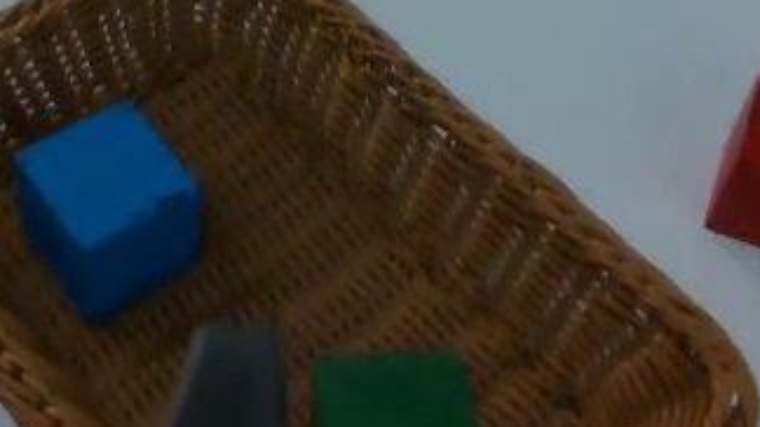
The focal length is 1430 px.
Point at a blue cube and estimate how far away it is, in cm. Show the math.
Position in the image: (109, 202)
Endpoints: (64, 130), (156, 286)
Span in pixels = √((156 − 64)² + (286 − 130)²) = 181 px
Real span ≈ 6.8 cm
Distance from the camera = focal length × real span / span in pixels = 1430 × 6.8 / 181 = 53.7 cm
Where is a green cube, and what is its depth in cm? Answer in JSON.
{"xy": [395, 414], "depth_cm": 44.9}
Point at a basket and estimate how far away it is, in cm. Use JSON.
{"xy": [374, 219], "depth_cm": 55.6}
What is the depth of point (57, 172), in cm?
50.9
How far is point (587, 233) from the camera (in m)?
0.489
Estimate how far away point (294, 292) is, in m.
0.536
